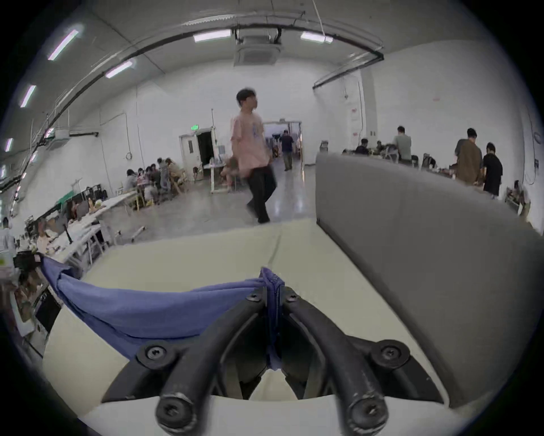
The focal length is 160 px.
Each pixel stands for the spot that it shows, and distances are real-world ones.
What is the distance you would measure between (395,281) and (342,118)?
8142 millimetres

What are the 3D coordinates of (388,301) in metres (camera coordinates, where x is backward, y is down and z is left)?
(-0.490, 0.339, -0.475)

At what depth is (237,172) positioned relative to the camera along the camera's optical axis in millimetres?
3832

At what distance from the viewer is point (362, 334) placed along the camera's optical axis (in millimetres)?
400

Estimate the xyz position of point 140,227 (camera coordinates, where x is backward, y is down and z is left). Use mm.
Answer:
(-2523, 193, 2620)

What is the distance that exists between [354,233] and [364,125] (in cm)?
710.6

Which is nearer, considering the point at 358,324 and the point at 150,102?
the point at 358,324

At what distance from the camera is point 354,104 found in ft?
18.080

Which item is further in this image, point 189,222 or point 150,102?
point 150,102

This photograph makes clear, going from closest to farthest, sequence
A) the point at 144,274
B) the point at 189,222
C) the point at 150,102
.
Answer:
the point at 144,274 → the point at 189,222 → the point at 150,102

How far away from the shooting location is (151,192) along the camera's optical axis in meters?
3.680

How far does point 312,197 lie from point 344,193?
8.320 feet

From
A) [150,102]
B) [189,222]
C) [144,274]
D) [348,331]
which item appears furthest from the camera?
[150,102]

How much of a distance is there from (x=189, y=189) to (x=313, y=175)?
4318 millimetres

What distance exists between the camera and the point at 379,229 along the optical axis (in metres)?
0.545

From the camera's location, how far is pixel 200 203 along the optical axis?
3.458 meters

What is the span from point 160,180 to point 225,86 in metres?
4.592

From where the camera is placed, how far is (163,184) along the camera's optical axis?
3755 millimetres

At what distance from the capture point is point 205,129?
549.0 cm

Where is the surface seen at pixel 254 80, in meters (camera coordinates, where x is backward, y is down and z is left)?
(-5.009, -5.628, 0.733)

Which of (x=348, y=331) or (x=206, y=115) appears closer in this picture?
(x=348, y=331)

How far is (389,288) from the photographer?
0.489 m

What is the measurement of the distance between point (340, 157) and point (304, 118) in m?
6.734
